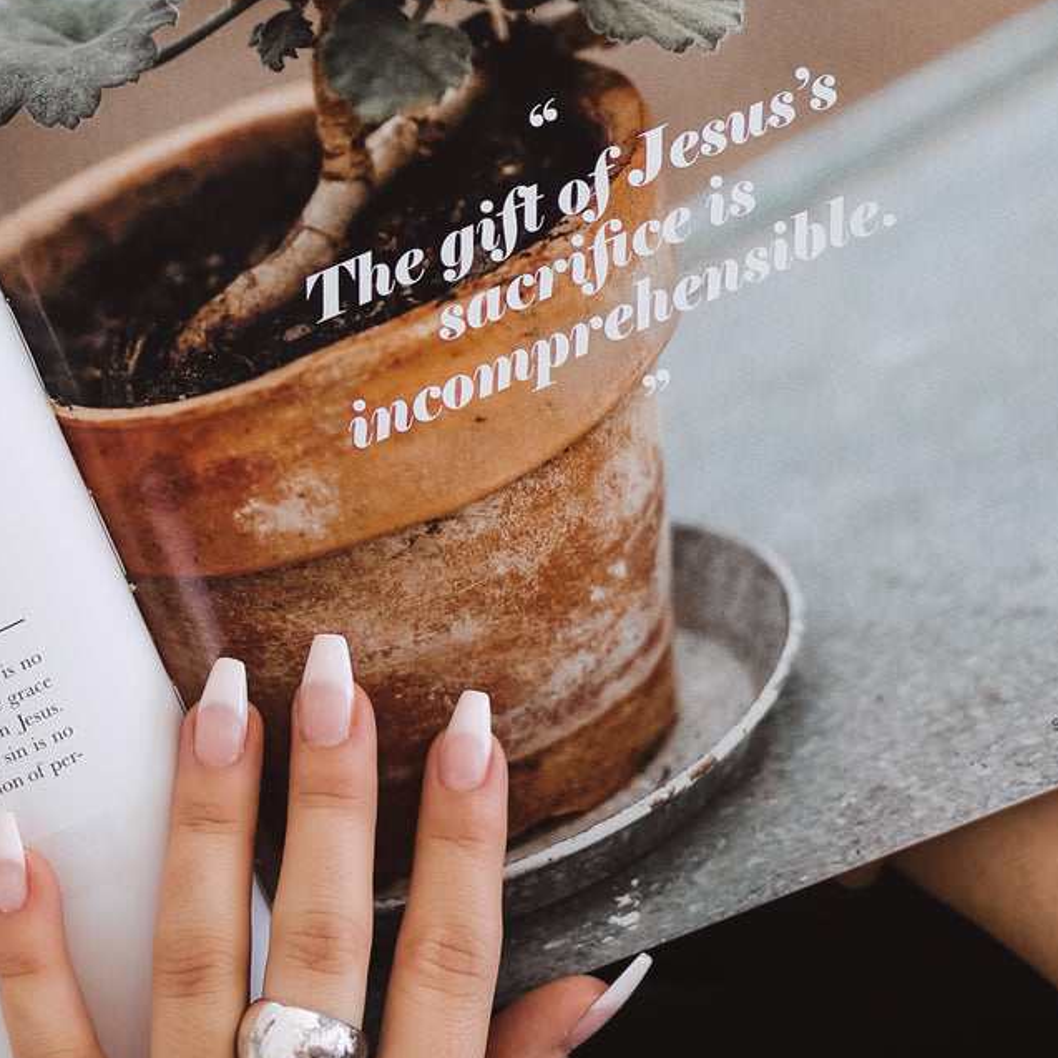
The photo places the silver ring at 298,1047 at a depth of 11.9 inches.
